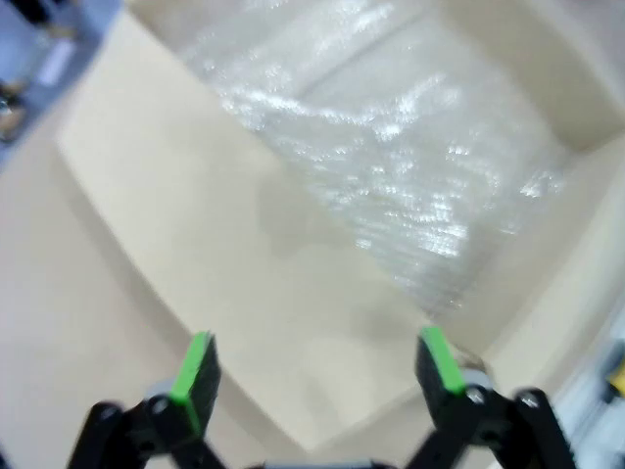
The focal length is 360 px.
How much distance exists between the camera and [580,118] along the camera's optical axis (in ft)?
0.84

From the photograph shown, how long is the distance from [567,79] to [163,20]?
0.36 m

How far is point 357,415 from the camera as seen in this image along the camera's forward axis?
0.672ft

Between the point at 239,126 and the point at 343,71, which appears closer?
the point at 239,126

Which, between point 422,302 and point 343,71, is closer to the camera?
point 422,302

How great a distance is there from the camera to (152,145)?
0.21 metres

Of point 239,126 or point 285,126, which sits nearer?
point 239,126

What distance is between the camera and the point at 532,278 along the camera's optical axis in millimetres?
197

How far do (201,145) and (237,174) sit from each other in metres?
0.03

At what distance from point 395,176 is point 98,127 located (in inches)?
9.45

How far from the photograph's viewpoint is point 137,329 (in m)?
0.27

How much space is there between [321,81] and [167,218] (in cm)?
17.7

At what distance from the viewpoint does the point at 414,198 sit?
0.923 ft

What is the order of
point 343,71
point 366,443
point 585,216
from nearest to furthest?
point 585,216 → point 366,443 → point 343,71

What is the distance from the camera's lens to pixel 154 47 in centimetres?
20.0

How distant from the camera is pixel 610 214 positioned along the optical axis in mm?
190

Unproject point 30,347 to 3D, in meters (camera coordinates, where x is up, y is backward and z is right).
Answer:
(-0.114, -0.267, -0.288)

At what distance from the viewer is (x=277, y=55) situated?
29.6cm

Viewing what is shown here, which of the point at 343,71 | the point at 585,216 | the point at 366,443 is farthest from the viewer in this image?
the point at 343,71

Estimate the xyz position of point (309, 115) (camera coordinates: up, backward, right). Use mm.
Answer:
(101, -289, -3)

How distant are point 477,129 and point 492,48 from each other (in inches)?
3.58

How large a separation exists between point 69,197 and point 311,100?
0.25 metres

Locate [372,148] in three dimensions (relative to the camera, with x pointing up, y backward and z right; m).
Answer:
(0.072, -0.286, 0.050)
